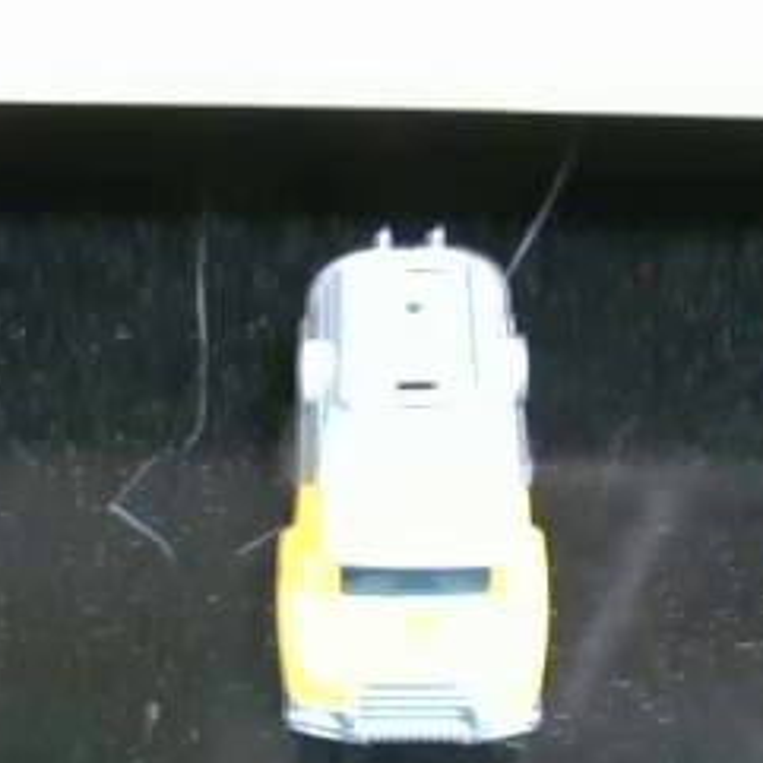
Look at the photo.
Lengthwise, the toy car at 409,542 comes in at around four inches.
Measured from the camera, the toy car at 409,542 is eight inches away.
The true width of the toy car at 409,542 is two inches.
